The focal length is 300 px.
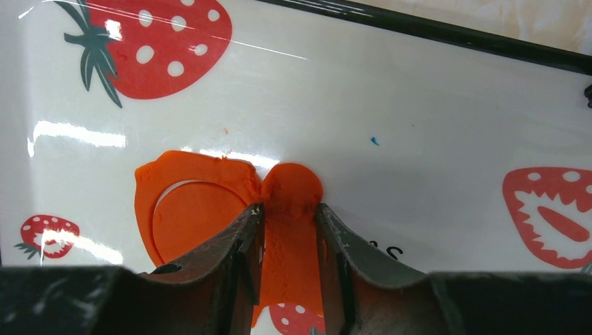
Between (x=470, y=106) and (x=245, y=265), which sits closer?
(x=245, y=265)

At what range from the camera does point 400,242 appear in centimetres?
14.8

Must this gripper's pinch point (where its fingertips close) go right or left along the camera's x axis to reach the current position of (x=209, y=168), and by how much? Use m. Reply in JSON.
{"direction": "left", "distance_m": 0.040}

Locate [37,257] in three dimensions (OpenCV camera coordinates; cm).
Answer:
(-16.9, 5.7, 19.4)

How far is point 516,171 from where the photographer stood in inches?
5.10

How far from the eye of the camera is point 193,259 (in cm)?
8.1

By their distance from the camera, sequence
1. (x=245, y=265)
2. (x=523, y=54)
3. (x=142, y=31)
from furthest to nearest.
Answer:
(x=142, y=31), (x=523, y=54), (x=245, y=265)

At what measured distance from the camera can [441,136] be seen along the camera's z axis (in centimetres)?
13.1

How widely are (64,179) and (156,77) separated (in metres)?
0.088

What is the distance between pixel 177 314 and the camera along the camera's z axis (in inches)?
1.92

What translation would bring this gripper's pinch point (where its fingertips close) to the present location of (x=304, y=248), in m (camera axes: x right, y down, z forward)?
(0.008, 0.020, 0.006)

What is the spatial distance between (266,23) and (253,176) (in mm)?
70

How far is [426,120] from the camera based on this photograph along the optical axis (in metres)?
0.130

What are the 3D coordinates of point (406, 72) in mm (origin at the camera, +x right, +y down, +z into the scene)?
(46, -41, 126)

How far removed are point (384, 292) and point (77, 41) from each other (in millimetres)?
179

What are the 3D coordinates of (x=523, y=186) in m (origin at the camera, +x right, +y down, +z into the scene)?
(0.100, 0.008, 0.131)

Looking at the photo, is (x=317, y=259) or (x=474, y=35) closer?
(x=474, y=35)

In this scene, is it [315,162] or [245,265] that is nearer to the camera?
[245,265]

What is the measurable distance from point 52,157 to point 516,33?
236 millimetres

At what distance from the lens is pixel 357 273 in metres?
0.068

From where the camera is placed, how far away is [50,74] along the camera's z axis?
0.155m

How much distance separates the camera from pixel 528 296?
32mm

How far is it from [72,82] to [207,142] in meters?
0.078

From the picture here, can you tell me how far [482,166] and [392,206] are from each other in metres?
0.042

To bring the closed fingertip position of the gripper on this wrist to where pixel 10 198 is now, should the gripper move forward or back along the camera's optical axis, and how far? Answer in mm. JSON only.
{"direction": "forward", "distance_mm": 34}

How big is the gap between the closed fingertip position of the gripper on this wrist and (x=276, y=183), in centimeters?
1.5

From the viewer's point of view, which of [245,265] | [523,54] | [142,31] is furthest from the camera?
[142,31]
